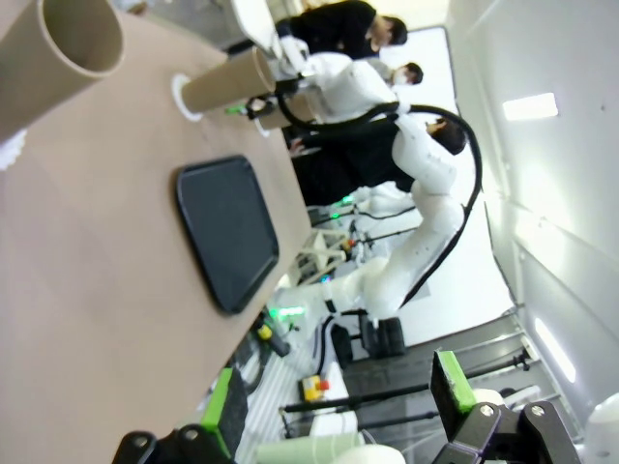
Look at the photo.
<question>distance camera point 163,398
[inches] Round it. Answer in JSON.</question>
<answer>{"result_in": 15}</answer>
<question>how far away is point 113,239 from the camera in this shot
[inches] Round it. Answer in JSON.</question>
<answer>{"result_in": 14}</answer>
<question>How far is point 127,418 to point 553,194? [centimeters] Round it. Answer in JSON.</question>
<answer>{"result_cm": 352}</answer>
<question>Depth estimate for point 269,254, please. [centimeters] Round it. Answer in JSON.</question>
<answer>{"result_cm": 81}</answer>
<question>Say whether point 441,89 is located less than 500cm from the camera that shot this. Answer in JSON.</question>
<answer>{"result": true}</answer>
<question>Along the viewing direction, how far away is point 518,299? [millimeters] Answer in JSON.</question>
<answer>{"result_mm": 4102}</answer>
